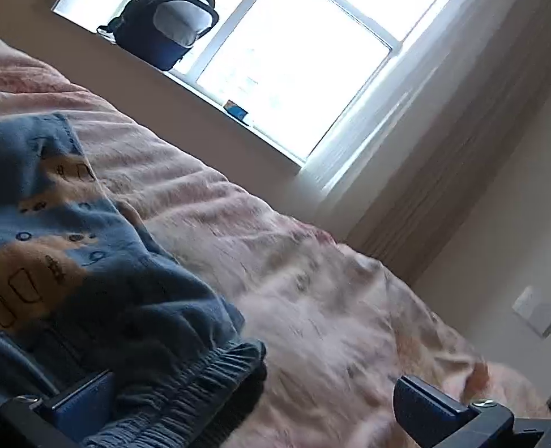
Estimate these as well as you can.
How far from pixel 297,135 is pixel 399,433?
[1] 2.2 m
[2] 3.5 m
[1] 2.2 m
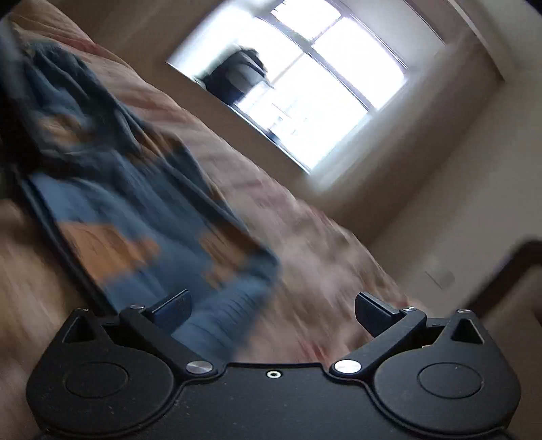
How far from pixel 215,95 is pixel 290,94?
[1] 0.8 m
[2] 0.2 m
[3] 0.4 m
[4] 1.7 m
[1] 0.8 m
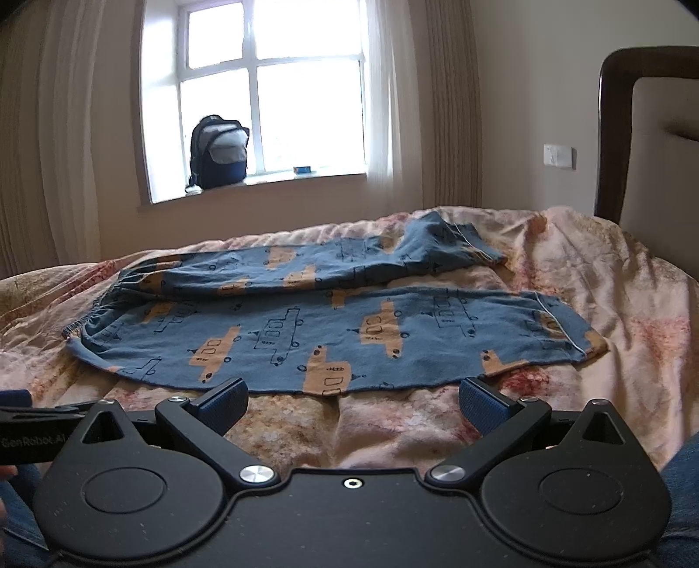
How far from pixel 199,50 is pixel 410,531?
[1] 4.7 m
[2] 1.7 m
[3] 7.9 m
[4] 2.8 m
[4] 2.8 m
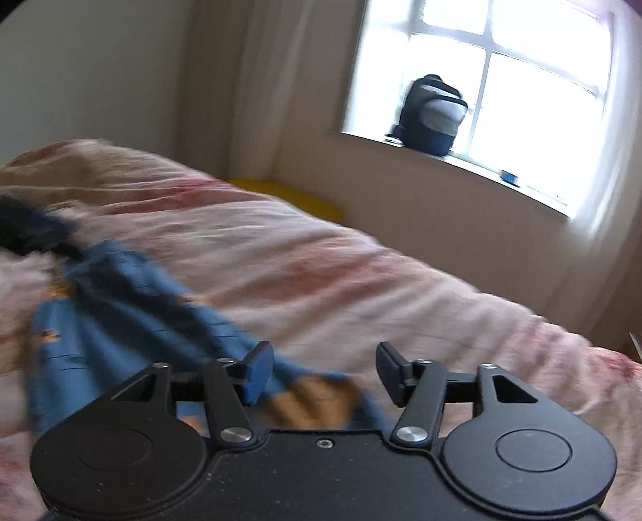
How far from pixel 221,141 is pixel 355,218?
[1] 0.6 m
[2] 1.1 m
[2] 1.1 m
